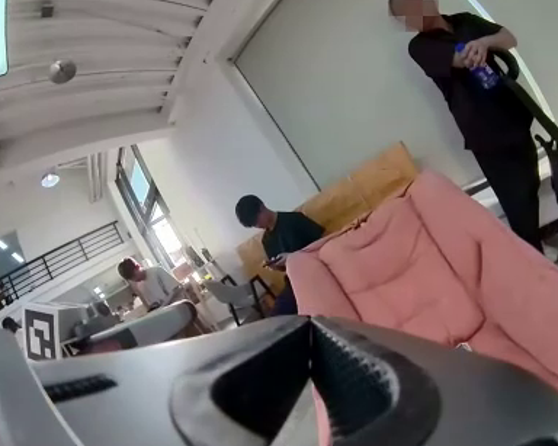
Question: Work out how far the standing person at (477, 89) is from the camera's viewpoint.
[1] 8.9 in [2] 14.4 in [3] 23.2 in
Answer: [3]

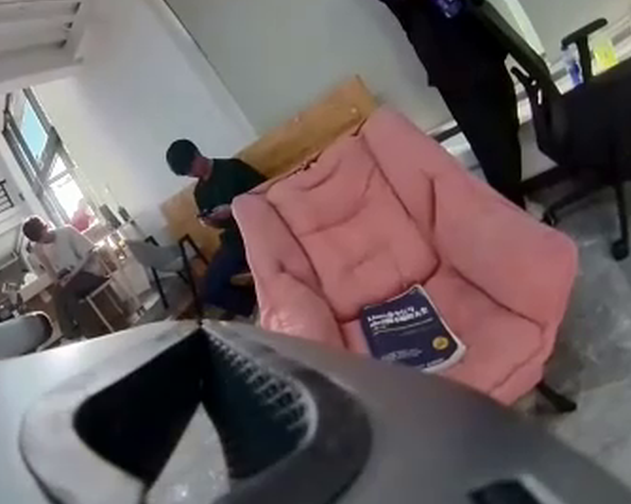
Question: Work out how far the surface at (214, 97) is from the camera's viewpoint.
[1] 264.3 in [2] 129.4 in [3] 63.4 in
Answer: [3]

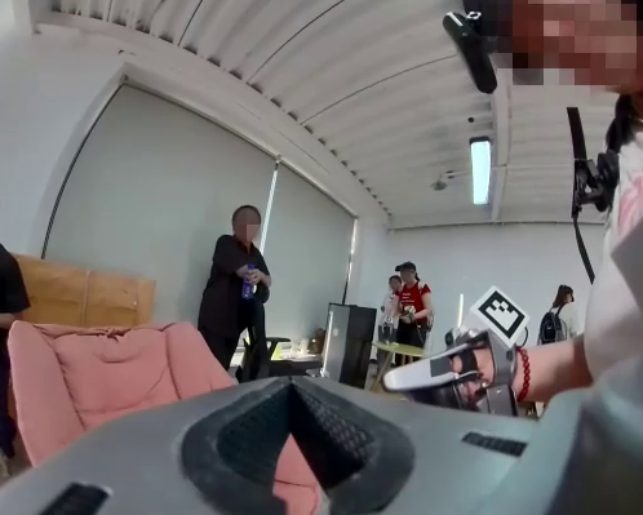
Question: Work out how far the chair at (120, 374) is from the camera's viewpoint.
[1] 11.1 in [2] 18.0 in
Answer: [1]

